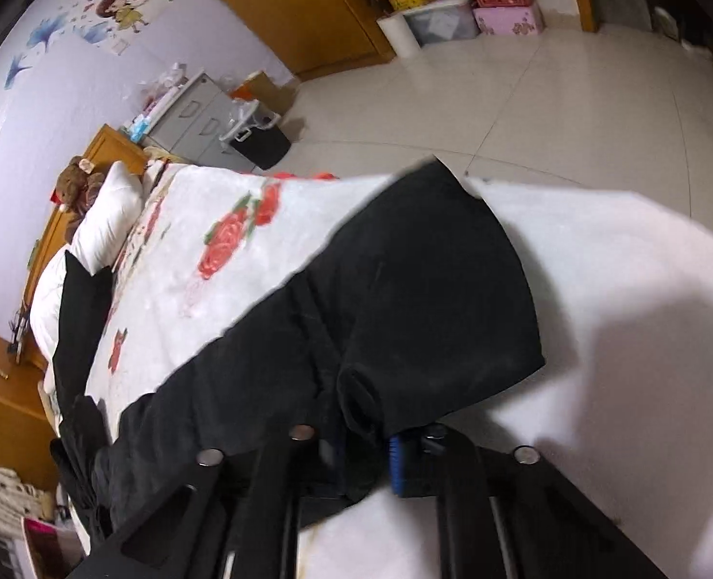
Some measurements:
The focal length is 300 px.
If you stretched a string from pixel (x=261, y=155) straight to pixel (x=516, y=89), how long would it be? Roughly is fine. -> About 104 cm.
Looking at this photo, would you say pixel (x=261, y=155) is nearer to the camera than the tiled floor located at (x=536, y=96)? -> no
Please report the distance between the lens and pixel (x=465, y=235). Roughly is fine. -> 10 cm, roughly.
What depth does the camera see pixel (x=168, y=280) at? Roughly is fine. -> Roughly 38 cm.
farther from camera: pixel (x=516, y=89) than pixel (x=317, y=108)? -> no
Is pixel (x=392, y=75) out past 70 cm from the camera? -> yes
What's the range from the camera to pixel (x=535, y=355)? Roughly is fine. -> Looks like 8 cm.
So how far is pixel (x=168, y=280) from the tiled floor located at (x=536, y=96)? Roughly is fine. -> Estimated: 108 cm.
